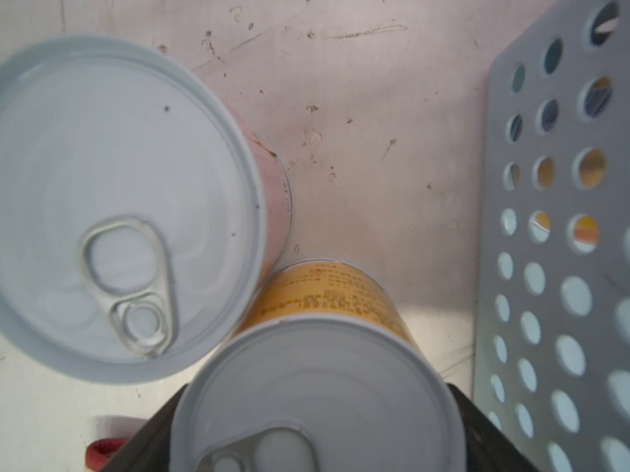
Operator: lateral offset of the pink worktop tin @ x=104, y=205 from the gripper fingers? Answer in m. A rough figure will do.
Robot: 0.05 metres left
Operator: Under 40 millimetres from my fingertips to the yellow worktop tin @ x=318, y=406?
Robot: Yes
